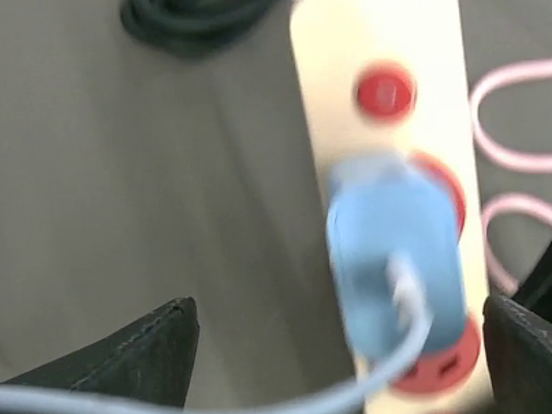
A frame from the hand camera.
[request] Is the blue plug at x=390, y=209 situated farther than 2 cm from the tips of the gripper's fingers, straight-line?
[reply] Yes
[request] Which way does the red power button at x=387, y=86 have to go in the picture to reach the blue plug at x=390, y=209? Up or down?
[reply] Down
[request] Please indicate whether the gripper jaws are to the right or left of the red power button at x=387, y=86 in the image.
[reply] Left
